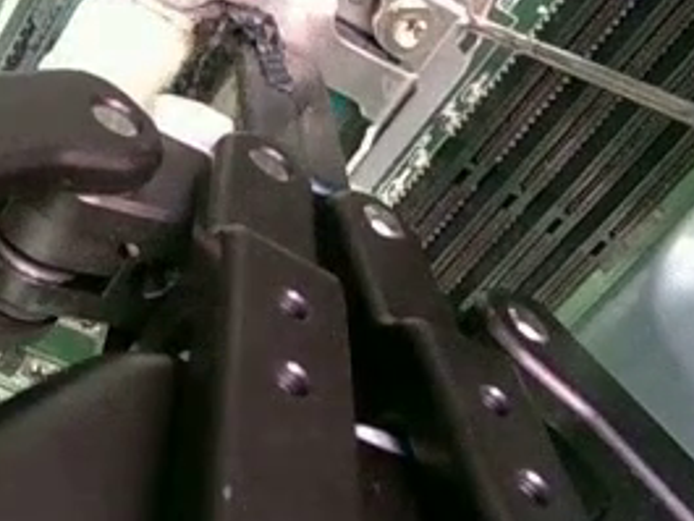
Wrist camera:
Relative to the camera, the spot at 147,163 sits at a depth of 11cm.
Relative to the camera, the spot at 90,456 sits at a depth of 8cm.
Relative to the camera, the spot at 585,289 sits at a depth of 20cm.
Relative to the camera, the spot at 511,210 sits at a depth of 18cm.
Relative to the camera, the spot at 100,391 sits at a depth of 8cm.
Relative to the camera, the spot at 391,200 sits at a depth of 18cm.
